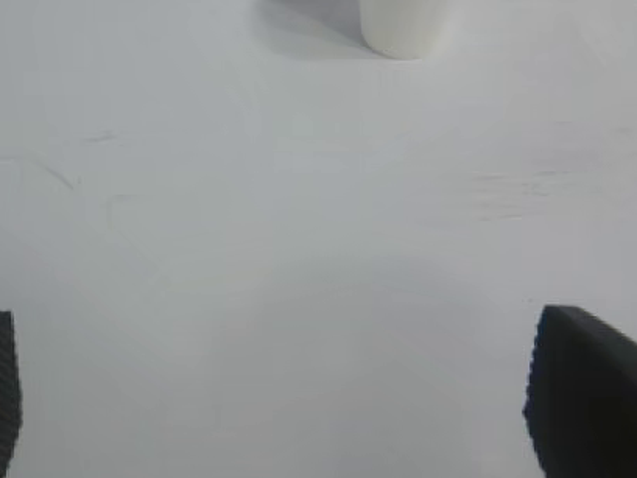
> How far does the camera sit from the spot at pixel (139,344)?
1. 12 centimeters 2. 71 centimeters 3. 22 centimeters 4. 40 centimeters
4
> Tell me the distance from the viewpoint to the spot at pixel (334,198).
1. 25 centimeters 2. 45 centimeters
2
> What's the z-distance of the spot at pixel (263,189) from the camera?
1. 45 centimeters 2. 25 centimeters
1
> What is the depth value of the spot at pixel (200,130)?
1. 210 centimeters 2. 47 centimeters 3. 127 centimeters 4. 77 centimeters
2
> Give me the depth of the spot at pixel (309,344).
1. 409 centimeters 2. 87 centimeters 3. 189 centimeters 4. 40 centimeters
4
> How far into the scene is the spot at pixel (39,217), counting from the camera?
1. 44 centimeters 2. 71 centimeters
1
